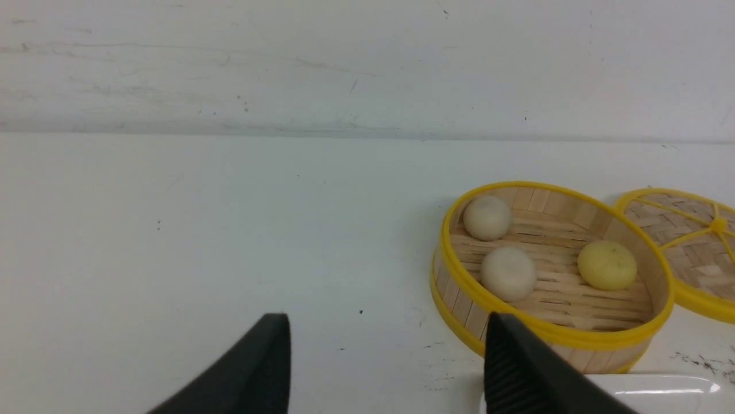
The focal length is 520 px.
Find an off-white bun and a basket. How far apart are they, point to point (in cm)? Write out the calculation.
Off-white bun: pixel (509, 266), depth ~ 49.3 cm
Basket: pixel (590, 322), depth ~ 49.2 cm
Gap across the image ~ 9.3 cm
Depth gap = 49.3 - 49.2 = 0.1 cm
Distance = sqrt(gap across the image**2 + depth gap**2) = sqrt(9.3**2 + 0.1**2) = 9.3 cm
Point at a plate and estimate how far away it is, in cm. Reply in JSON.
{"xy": [672, 394], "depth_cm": 46.0}
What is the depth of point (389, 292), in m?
0.532
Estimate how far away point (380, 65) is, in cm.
72.8
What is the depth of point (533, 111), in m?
0.810
